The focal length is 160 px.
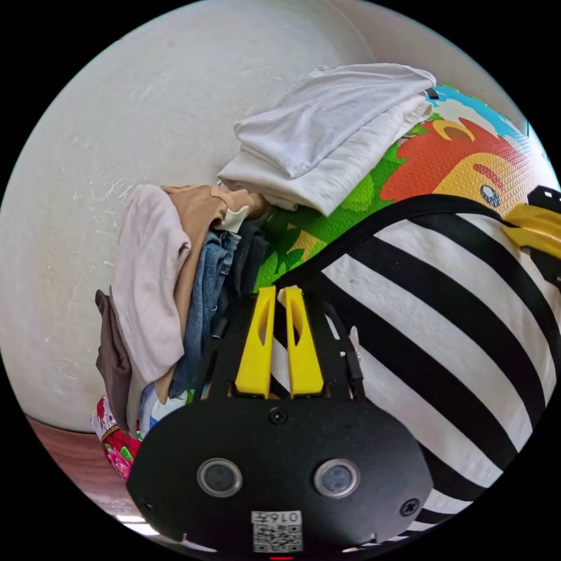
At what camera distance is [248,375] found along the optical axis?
0.209ft

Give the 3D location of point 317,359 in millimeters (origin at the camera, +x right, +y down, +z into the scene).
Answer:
(16, 34, 71)

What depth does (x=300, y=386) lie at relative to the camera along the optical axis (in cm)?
6.0

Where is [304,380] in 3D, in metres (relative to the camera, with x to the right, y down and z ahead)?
(0.010, 0.040, 0.062)

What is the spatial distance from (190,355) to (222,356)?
0.201 m

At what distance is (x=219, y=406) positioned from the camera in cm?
4.7

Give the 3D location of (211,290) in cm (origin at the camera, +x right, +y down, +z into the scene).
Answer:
(-9.6, 0.6, 21.2)

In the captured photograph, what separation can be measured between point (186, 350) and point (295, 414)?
0.790ft

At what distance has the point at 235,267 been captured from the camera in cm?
25.1

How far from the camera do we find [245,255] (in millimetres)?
250

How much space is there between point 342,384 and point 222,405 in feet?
0.157

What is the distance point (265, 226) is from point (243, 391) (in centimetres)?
31.6

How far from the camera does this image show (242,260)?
25.2 cm

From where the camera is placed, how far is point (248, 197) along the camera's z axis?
22.1cm

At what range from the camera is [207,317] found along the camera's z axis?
0.219 m

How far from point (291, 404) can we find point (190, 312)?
0.710ft

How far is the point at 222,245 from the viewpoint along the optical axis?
8.86 inches

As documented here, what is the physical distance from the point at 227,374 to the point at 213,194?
0.776ft
